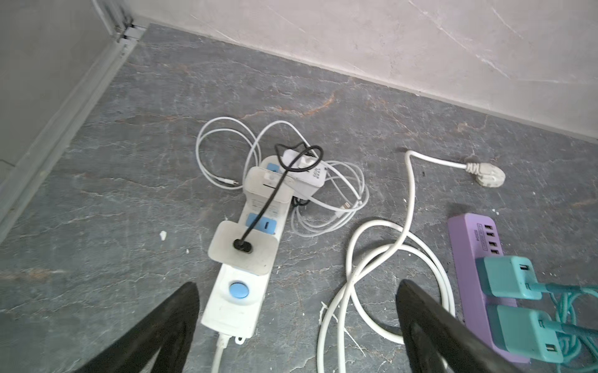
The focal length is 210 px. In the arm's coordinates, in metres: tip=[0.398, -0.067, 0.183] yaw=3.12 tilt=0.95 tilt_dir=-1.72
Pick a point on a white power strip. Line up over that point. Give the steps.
White power strip: pixel (235, 310)
Spot straight below the gripper: (273, 294)
Offset right in the image ≈ -0.038 m
Offset up in the image ≈ -0.012 m
Image right, in the arm's axes = (cos(yaw), sin(yaw)) = (cos(3.12), sin(3.12)) = (-1.000, 0.022)
Image up, in the arm's axes = (-sin(yaw), cos(yaw)) = (-0.022, -1.000)
Move = offset right × image right + offset up × image up = -0.038 × (-1.000, 0.022) + (-0.012) × (-0.022, -1.000) = (0.038, 0.011) m
Goal = tip + move = (0.398, -0.067) + (0.038, 0.011) = (0.436, -0.056) m
Distance to move = √(0.038² + 0.011²) = 0.040 m
Lined up before the move (within 0.02 m)? 0.040 ≥ 0.02, so no
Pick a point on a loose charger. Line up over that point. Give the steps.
Loose charger: pixel (306, 179)
Spot straight below the gripper: (273, 294)
Offset right in the image ≈ 0.025 m
Offset up in the image ≈ 0.102 m
Image right, in the arm's axes = (cos(yaw), sin(yaw)) = (cos(3.12), sin(3.12)) = (-1.000, 0.022)
Image up, in the arm's axes = (-sin(yaw), cos(yaw)) = (-0.022, -1.000)
Move = offset right × image right + offset up × image up = 0.025 × (-1.000, 0.022) + 0.102 × (-0.022, -1.000) = (-0.027, -0.101) m
Goal = tip + move = (0.398, -0.067) + (-0.027, -0.101) = (0.371, -0.168) m
Distance to move = √((-0.027)² + (-0.101)²) = 0.105 m
Lined up before the move (within 0.02 m)? 0.105 ≥ 0.02, so no
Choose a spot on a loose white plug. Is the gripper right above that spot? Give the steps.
Loose white plug: pixel (485, 176)
Spot straight below the gripper: (273, 294)
Offset right in the image ≈ 0.334 m
Offset up in the image ≈ 0.154 m
Image right, in the arm's axes = (cos(yaw), sin(yaw)) = (cos(3.12), sin(3.12)) = (-1.000, 0.022)
Image up, in the arm's axes = (-sin(yaw), cos(yaw)) = (-0.022, -1.000)
Move = offset right × image right + offset up × image up = 0.334 × (-1.000, 0.022) + 0.154 × (-0.022, -1.000) = (-0.337, -0.147) m
Goal = tip + move = (0.398, -0.067) + (-0.337, -0.147) = (0.061, -0.214) m
Distance to move = √((-0.337)² + (-0.147)²) = 0.368 m
Lined up (within 0.02 m)? 0.368 ≥ 0.02, so no
